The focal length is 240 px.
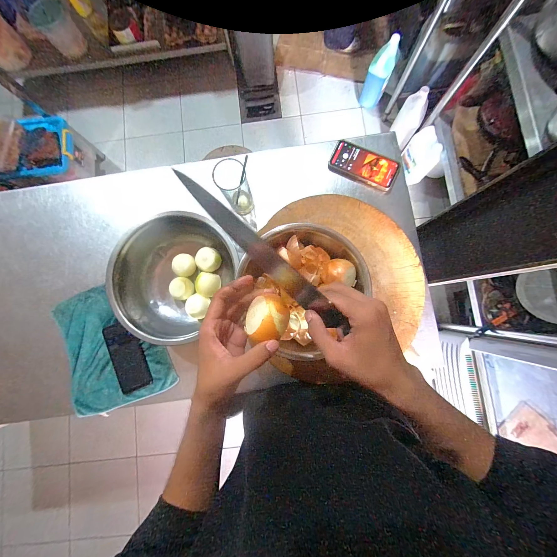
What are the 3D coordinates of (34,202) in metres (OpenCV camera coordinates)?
(-0.659, -0.206, 0.652)

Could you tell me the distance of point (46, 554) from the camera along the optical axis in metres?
1.347

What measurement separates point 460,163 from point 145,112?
1.866m

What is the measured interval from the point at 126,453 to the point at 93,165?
67.60 inches

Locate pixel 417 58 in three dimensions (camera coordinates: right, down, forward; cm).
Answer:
(61.8, -98.1, 107.4)

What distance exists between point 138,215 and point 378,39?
1659mm

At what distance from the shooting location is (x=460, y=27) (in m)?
1.008

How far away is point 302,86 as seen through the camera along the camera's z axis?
150.5 centimetres

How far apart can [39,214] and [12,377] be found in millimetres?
429

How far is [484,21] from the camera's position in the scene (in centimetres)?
96.8

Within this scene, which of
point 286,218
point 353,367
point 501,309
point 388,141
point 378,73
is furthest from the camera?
point 378,73

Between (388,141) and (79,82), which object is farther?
(79,82)

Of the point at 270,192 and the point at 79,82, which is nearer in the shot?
the point at 270,192

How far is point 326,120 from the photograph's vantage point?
1.487 m

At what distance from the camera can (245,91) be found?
1.481 meters

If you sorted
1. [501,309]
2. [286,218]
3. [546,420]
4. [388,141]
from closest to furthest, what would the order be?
1. [286,218]
2. [388,141]
3. [501,309]
4. [546,420]

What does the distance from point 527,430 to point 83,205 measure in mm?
2308

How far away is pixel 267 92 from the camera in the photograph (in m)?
1.508

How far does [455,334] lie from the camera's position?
1.174m

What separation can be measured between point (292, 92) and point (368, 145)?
1226mm

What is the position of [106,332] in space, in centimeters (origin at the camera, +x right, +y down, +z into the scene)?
(-42.3, 13.2, 59.2)

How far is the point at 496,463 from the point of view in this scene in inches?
10.59
